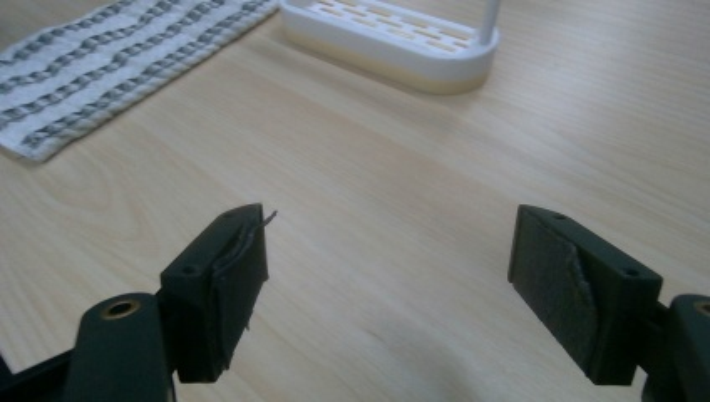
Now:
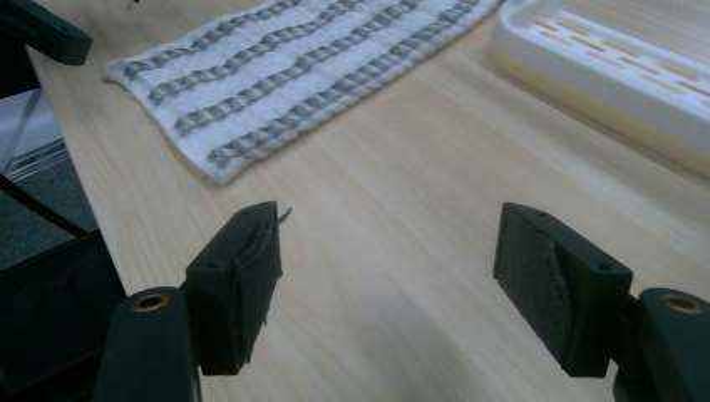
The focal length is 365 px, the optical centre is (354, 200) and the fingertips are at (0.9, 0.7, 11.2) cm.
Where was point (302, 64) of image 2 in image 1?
[118, 59]
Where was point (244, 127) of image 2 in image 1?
[59, 114]
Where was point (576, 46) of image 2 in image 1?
[345, 14]
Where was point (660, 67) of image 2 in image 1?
[403, 22]
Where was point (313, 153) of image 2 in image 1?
[128, 128]
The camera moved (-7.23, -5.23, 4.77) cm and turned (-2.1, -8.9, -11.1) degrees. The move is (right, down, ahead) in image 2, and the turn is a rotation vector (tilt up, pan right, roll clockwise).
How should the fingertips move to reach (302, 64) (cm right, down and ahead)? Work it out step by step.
Match in image 1: (118, 59)
Lens distortion: small
Without the rotation = (118, 59) rotated by (2.1, 8.9, 11.1) degrees = (218, 20)
Shift in x = 218 − 302 = -84 px
Pixels from centre = 218 − 354 = -136 px
Depth = (focal length × move right − pixels from centre × move ahead) / shift = (365 × (-7.23) − (-136) × 4.77) / (-84) = (-2638.95 − (-648.72)) / (-84) = -1990.23 / (-84) = 23.7 cm
Right of the camera = (x − centre x) × depth / focal length = (302 − 354) × 23.7 / 365 = -3.4 cm
Down from the camera = (y − centre y) × depth / focal length = (64 − 200) × 23.7 / 365 = -8.8 cm
From the fingertips = (right, down, depth) − fingertips = (-3.4, -8.8, 23.7) − (0.9, 0.7, 11.2) = (-4.3, -9.5, 12.5) cm
Between the fingers? no
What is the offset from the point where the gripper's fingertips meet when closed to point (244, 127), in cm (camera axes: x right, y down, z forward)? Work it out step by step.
Match in image 1: (59, 114)
Lens distortion: small
Without the rotation = (59, 114) rotated by (2.1, 8.9, 11.1) degrees = (160, 64)
Shift in x = 160 − 244 = -84 px
Pixels from centre = 160 − 354 = -194 px
Depth = (focal length × move right − pixels from centre × move ahead) / shift = (365 × (-7.23) − (-194) × 4.77) / (-84) = (-2638.95 − (-925.38)) / (-84) = -1713.57 / (-84) = 20.4 cm
Right of the camera = (x − centre x) × depth / focal length = (244 − 354) × 20.4 / 365 = -6.1 cm
Down from the camera = (y − centre y) × depth / focal length = (127 − 200) × 20.4 / 365 = -4.1 cm
From the fingertips = (right, down, depth) − fingertips = (-6.1, -4.1, 20.4) − (0.9, 0.7, 11.2) = (-7.0, -4.8, 9.2) cm
Between the fingers? no
